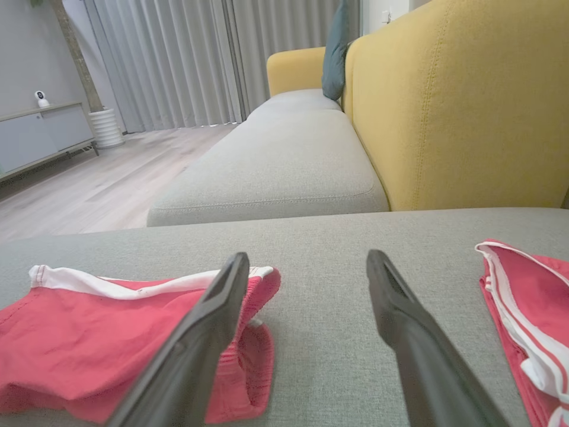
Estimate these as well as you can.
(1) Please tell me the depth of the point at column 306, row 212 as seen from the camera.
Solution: Maybe 62.3 centimeters.
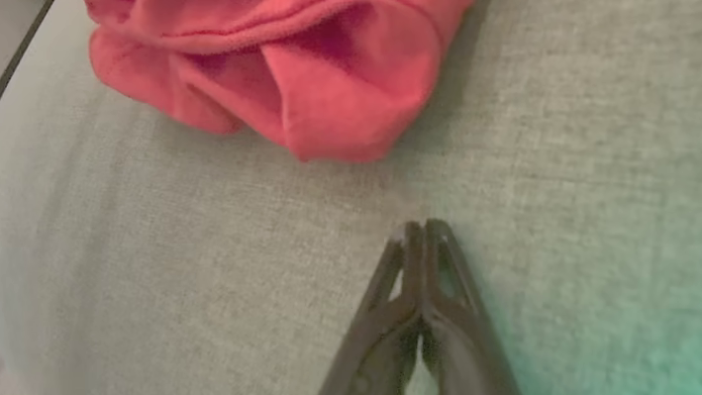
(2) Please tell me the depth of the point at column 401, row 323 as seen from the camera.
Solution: Maybe 7.5 centimeters.
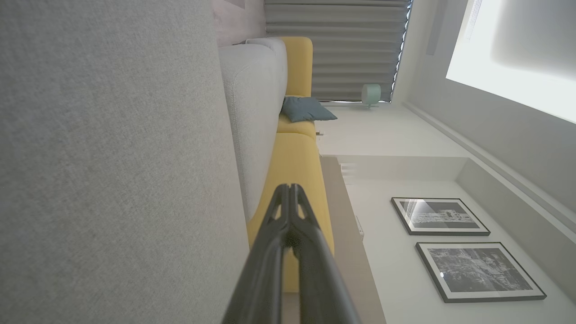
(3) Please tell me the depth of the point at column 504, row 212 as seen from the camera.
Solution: Maybe 167.9 centimeters.
